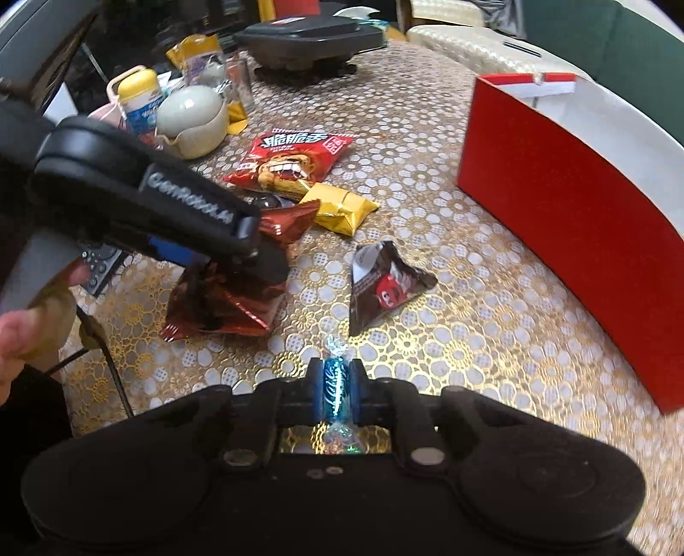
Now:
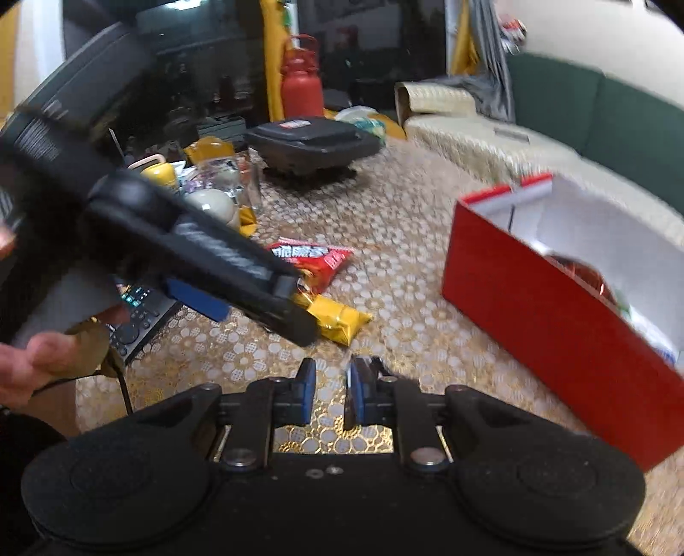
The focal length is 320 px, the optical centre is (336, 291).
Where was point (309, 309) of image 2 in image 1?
[306, 197]
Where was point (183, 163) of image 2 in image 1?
[168, 74]
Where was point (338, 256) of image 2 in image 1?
[339, 141]
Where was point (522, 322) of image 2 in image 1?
[552, 218]
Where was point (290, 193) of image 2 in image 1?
[284, 89]
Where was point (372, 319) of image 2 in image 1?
[380, 208]
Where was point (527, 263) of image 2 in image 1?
[562, 148]
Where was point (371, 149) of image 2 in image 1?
[373, 42]
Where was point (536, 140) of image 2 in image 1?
[548, 56]
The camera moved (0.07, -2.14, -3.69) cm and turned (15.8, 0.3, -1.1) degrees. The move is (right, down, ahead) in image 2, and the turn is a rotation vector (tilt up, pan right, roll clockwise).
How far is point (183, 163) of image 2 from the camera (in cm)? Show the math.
Same point in image 1: (168, 74)
Lens distortion: too large to triangulate
Depth by eye: about 65.8 cm
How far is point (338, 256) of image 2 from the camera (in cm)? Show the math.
Same point in image 1: (339, 141)
Lens distortion: too large to triangulate
Depth by eye: about 33.5 cm
